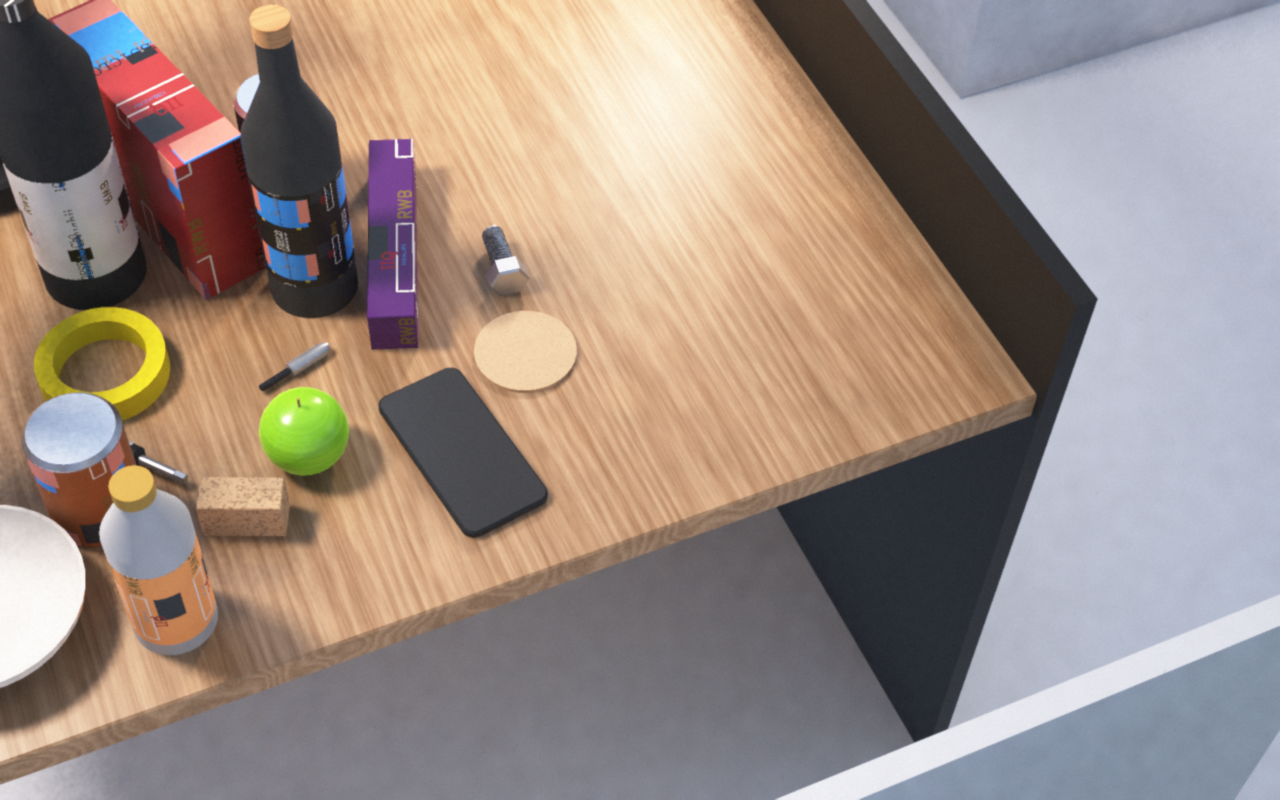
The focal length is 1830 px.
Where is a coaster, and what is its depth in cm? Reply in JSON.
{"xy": [525, 351], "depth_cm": 155.7}
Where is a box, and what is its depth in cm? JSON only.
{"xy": [392, 245], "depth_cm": 157.4}
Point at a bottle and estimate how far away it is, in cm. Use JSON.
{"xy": [296, 179], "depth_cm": 144.5}
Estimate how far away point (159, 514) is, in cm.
126.8
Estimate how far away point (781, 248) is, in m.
1.644
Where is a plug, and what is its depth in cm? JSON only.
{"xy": [298, 364], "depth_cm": 153.2}
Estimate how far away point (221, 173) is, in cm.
149.8
